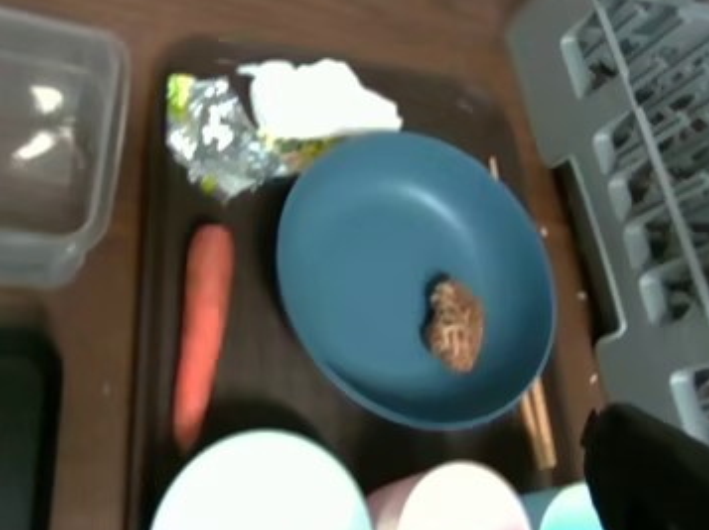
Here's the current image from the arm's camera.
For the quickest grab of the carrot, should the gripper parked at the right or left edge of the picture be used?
left
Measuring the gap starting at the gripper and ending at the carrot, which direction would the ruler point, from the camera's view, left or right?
left
